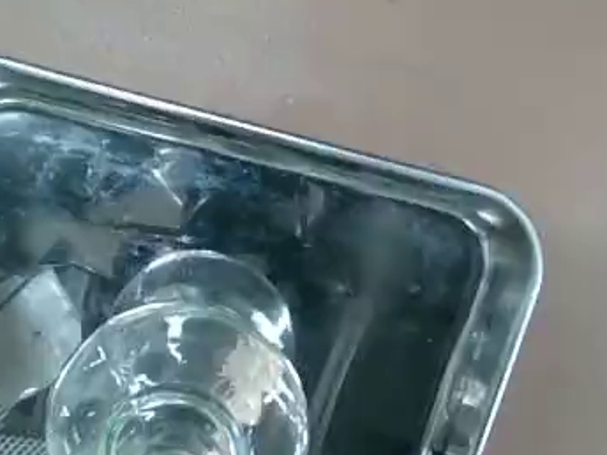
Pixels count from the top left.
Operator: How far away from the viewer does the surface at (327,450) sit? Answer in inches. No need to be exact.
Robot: around 10 in
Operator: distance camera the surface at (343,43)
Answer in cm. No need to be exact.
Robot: around 23 cm
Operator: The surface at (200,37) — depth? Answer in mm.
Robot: around 224 mm
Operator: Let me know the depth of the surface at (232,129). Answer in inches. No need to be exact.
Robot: around 9 in
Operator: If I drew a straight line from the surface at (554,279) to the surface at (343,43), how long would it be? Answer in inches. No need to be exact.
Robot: around 4 in
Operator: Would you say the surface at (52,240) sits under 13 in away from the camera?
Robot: yep
